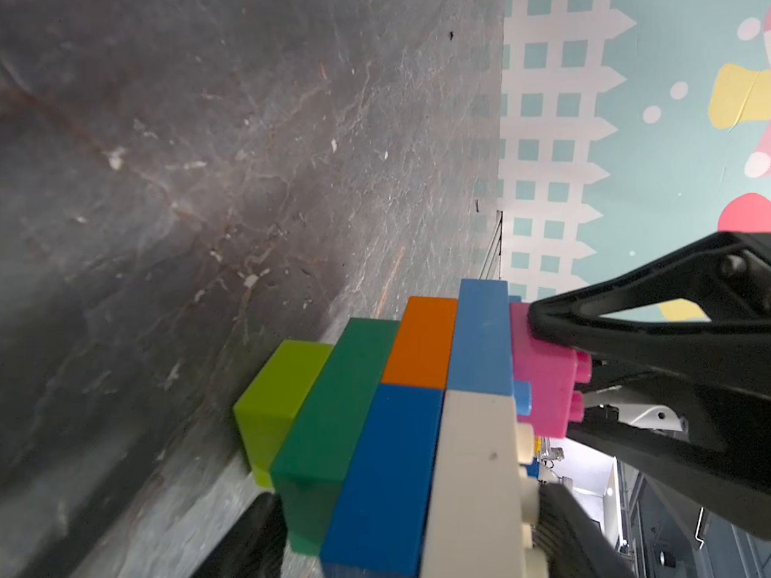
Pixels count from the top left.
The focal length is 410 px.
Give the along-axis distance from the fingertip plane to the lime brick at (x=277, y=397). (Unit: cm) about 3.1 centimeters
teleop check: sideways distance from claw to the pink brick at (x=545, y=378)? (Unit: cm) 4.9 centimeters to the right
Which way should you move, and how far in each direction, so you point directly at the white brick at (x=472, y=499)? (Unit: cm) 1.4 centimeters to the right, 1.1 centimeters up
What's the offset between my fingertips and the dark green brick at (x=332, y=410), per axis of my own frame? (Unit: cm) 2.0 centimeters to the left, 0.6 centimeters up, 2.6 centimeters forward
